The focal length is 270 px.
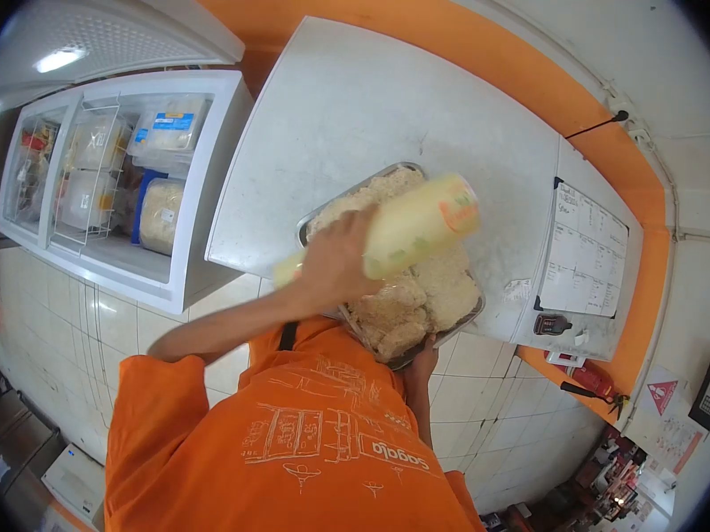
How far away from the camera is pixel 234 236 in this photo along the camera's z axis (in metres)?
0.54

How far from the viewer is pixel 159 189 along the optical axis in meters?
0.81

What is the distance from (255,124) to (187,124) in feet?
0.80

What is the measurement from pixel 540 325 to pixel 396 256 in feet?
1.97

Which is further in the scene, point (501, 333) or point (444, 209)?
point (501, 333)

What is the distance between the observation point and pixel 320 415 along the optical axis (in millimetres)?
251

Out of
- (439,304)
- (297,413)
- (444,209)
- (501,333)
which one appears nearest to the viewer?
(297,413)

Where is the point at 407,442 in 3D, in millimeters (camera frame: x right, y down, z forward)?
(64, 212, 273)

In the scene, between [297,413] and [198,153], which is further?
[198,153]

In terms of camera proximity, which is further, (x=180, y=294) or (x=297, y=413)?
(x=180, y=294)

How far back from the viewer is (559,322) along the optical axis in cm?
66.6

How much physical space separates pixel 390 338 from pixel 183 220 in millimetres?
558

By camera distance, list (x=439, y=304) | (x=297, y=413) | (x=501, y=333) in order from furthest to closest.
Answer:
(x=501, y=333) → (x=439, y=304) → (x=297, y=413)

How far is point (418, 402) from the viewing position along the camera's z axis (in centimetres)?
47.6

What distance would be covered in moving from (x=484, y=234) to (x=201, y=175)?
0.70 metres

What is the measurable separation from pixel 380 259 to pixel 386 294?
0.17 m

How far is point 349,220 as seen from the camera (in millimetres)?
357

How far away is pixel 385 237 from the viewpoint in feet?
1.16

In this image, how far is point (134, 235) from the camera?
2.866 feet

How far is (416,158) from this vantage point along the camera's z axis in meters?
0.56

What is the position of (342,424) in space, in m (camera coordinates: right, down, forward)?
(-0.012, 0.164, 0.249)

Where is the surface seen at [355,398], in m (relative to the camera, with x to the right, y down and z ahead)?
(0.001, 0.161, 0.303)

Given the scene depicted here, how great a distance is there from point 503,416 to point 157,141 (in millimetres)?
2771
